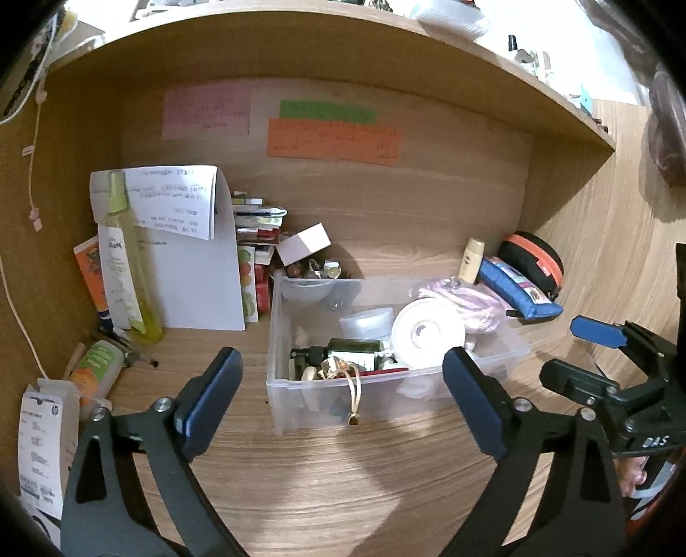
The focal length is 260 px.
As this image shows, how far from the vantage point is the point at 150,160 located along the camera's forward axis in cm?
30.5

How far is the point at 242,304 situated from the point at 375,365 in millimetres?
182

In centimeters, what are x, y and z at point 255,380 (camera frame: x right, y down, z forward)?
(-9.4, 11.0, 25.8)

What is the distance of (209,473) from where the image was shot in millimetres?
152

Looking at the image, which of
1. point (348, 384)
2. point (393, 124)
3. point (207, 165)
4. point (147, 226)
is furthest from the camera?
point (393, 124)

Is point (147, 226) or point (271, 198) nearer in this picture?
point (147, 226)

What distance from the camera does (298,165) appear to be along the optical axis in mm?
372

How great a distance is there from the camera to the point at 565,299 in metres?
0.368

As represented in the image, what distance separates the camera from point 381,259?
0.471 meters

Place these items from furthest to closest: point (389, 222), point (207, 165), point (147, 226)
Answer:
point (389, 222), point (207, 165), point (147, 226)

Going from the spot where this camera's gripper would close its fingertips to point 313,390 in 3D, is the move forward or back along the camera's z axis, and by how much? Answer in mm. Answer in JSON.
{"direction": "forward", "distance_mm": 44}

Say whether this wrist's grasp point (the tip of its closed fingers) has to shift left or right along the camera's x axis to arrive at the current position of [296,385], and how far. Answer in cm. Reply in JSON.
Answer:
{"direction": "left", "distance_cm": 3.2}

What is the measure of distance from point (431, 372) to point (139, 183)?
332 mm

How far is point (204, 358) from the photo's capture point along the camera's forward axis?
0.893 ft

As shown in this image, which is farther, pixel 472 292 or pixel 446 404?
pixel 472 292

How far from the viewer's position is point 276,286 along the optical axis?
285 mm

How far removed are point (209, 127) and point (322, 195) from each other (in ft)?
0.699

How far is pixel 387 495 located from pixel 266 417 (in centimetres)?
13.2

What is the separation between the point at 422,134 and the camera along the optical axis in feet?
1.247

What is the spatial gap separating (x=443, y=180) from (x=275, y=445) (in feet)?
1.514

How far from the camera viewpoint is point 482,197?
45.2 cm

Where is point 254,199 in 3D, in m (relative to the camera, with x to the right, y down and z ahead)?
(-0.120, -0.107, 0.335)

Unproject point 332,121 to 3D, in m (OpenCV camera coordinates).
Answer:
(-0.015, -0.236, 0.349)

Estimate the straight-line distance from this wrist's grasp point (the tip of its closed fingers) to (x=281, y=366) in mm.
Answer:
102

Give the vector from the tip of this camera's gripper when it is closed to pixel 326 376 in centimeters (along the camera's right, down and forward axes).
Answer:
(-1.4, 4.8, 8.0)

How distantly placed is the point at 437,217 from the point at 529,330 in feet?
0.876
